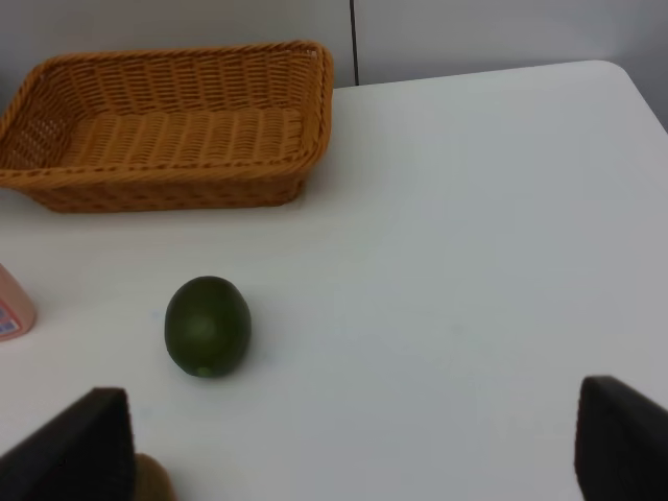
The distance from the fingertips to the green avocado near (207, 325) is 0.302 meters.
